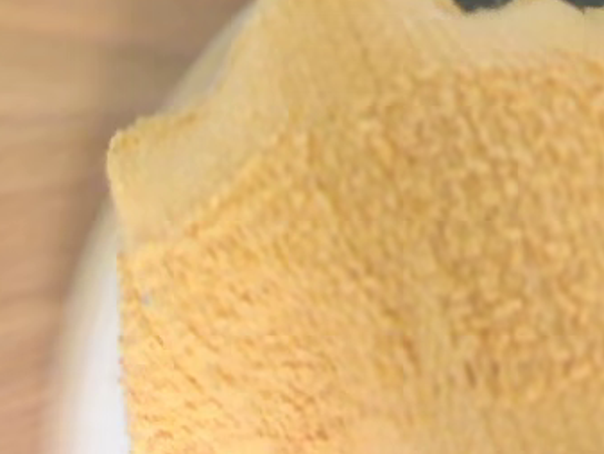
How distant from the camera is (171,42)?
0.231m

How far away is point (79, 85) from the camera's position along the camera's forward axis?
0.232m

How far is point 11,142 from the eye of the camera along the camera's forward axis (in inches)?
9.20

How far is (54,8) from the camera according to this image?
23.2cm

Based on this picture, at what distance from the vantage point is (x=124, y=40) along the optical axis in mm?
231

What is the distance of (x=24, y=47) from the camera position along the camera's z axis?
23.3 centimetres

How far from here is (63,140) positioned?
233mm

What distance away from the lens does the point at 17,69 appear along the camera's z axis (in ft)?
0.765

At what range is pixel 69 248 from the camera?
23.3 cm
